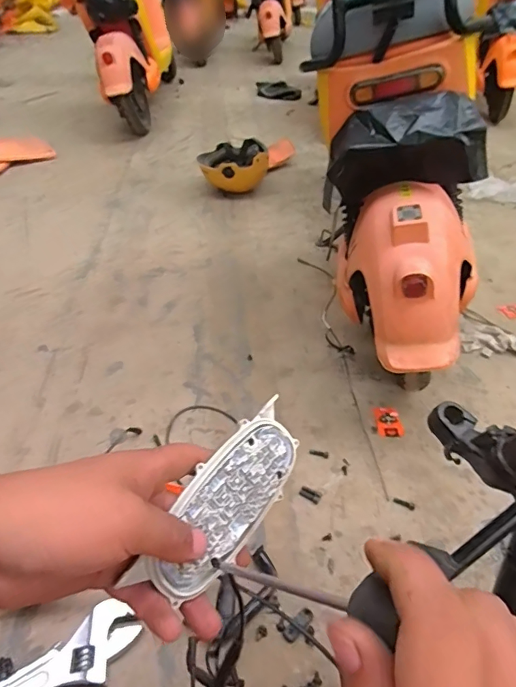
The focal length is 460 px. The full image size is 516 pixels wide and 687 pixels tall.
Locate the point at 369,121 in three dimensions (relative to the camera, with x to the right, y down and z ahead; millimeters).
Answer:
(193, -383, 787)

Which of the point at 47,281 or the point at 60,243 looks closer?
the point at 47,281

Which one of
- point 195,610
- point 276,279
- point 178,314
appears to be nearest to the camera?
point 195,610

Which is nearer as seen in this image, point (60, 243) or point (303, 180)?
point (60, 243)

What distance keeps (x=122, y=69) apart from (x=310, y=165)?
34.63 inches

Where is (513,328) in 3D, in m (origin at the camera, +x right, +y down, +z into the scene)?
(0.647, -0.037, 1.157)

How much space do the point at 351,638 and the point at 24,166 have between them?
2.097 meters

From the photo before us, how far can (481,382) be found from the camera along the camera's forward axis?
103.8cm

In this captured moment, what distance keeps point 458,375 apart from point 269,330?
0.454 meters

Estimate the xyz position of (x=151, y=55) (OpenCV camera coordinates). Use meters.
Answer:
(-0.500, -1.352, 2.142)

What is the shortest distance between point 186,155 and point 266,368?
144.3 centimetres

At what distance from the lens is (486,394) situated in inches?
39.75

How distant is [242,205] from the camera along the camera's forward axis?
1.687m

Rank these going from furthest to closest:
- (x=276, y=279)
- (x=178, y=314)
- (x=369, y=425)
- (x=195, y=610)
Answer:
(x=276, y=279) > (x=178, y=314) > (x=369, y=425) > (x=195, y=610)

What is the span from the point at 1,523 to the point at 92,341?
93.5 centimetres

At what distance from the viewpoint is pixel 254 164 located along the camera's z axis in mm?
1647

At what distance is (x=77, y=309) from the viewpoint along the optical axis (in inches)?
46.71

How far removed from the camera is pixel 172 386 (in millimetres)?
998

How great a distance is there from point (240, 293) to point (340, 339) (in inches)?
12.46

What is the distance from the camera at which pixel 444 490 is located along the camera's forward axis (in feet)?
2.759

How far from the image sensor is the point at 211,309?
1.217m

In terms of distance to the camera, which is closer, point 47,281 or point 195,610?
point 195,610

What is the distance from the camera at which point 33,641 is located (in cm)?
62.7
